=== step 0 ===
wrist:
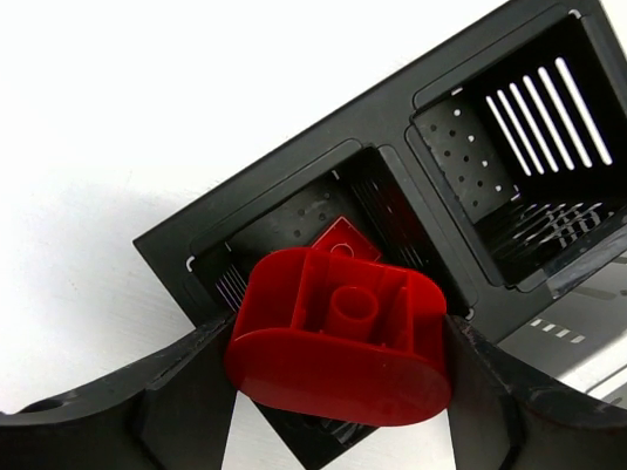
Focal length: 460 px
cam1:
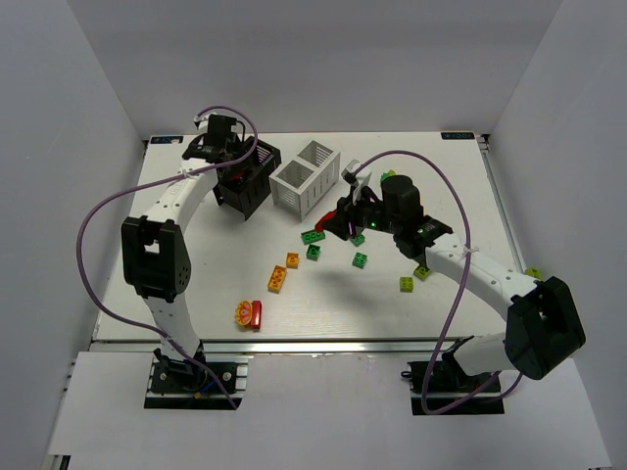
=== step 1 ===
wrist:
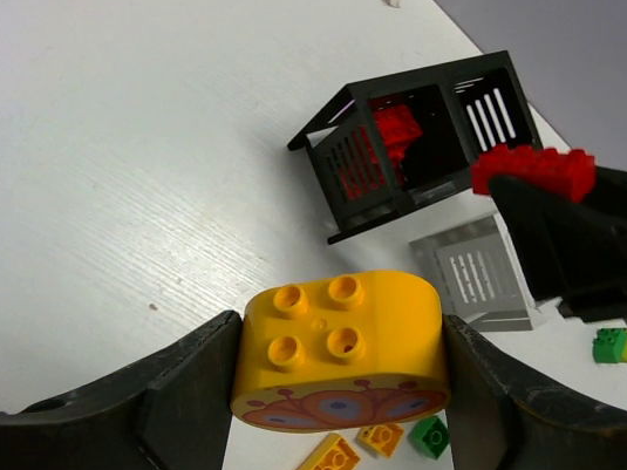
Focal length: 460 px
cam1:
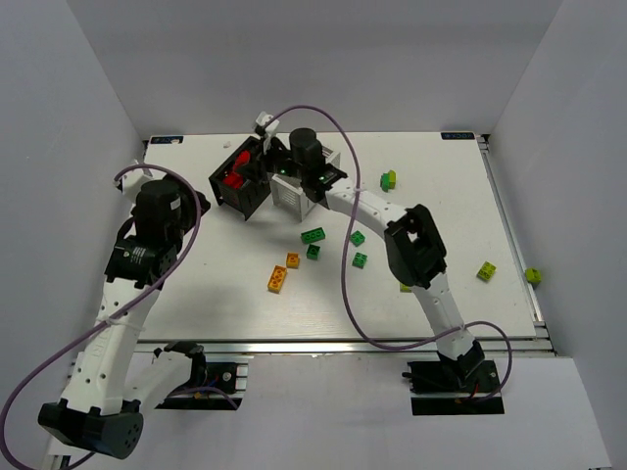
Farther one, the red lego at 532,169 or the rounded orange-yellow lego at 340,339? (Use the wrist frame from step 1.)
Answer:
red lego
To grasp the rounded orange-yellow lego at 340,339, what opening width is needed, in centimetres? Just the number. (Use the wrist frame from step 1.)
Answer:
5.6
